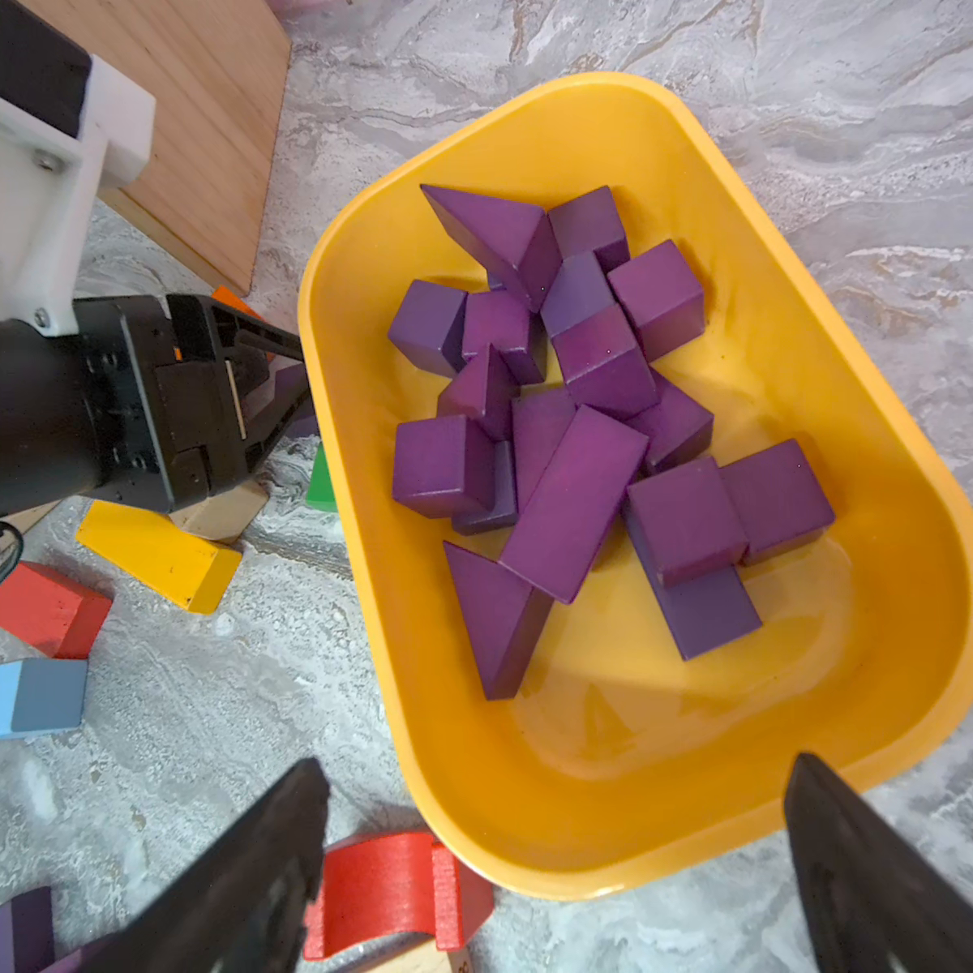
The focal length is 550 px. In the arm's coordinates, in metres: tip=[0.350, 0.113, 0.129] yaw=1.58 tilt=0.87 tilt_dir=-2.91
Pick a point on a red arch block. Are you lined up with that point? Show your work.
Red arch block: at (397, 883)
Going straight down, the gripper lands at: (626, 748)
Gap right in the picture: about -0.082 m
Gap up in the picture: about -0.042 m
Picture right, in the arm's axes = (cos(yaw), sin(yaw)) = (cos(1.58), sin(1.58)) = (-0.009, 1.000)
Picture up, in the arm's axes = (-sin(yaw), cos(yaw)) = (-1.000, -0.009)
Move = gap right * picture right + gap up * picture up = -0.082 * (-0.009, 1.000) + (-0.042) * (-1.000, -0.009) = (0.043, -0.082) m
Target = tip + move = (0.350, 0.113) + (0.043, -0.082) = (0.393, 0.031) m
Length of the move = sqrt(0.043^2 + (-0.082)^2) = 0.093 m
Lined up (within 0.02 m)? 0.093 >= 0.02, so no
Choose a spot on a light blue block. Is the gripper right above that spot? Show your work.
Light blue block: at (24, 697)
Going straight down, the gripper lands at: (626, 748)
Gap right in the picture: about -0.265 m
Gap up in the picture: about 0.013 m
Picture right, in the arm's axes = (cos(yaw), sin(yaw)) = (cos(1.58), sin(1.58)) = (-0.009, 1.000)
Picture up, in the arm's axes = (-sin(yaw), cos(yaw)) = (-1.000, -0.009)
Move = gap right * picture right + gap up * picture up = -0.265 * (-0.009, 1.000) + 0.013 * (-1.000, -0.009) = (-0.011, -0.265) m
Target = tip + move = (0.350, 0.113) + (-0.011, -0.265) = (0.339, -0.152) m
Length of the move = sqrt((-0.011)^2 + (-0.265)^2) = 0.265 m
Lined up (within 0.02 m)? 0.265 >= 0.02, so no
